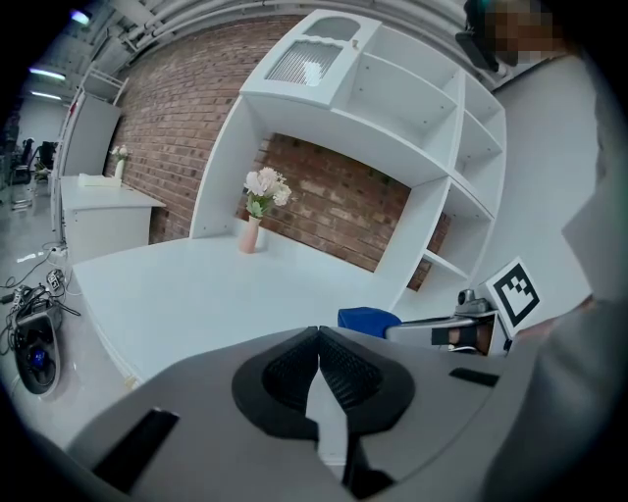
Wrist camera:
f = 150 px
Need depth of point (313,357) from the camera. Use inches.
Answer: I'd estimate 3.7 inches.
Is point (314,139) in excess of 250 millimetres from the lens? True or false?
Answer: true
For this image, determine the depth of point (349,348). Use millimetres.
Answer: It's 75 millimetres away.
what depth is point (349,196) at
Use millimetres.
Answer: It's about 658 millimetres away.
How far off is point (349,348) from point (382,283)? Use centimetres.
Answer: The distance is about 52.8 centimetres.
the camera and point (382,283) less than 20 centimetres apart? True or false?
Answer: false
